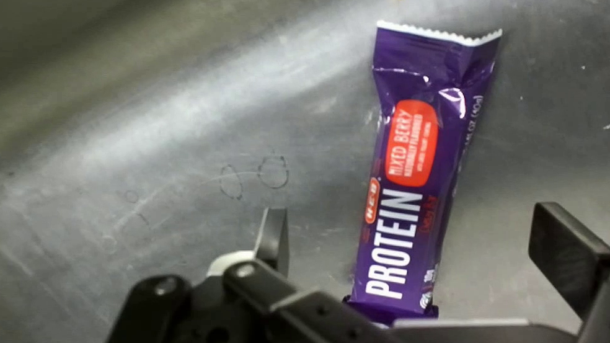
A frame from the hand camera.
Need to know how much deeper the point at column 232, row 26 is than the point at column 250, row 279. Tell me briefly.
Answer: Just about 80 mm.
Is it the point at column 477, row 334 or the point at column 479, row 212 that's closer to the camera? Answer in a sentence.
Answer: The point at column 477, row 334 is in front.
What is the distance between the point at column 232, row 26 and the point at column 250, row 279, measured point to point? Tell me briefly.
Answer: roughly 120 mm
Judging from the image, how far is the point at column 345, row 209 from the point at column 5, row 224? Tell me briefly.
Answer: Somewhere around 175 mm.
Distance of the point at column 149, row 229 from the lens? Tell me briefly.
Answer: Roughly 236 mm from the viewpoint.
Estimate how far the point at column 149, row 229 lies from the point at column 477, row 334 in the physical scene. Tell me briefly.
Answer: Around 184 mm, point to point.
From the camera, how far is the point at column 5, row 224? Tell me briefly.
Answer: Estimated at 240 mm.
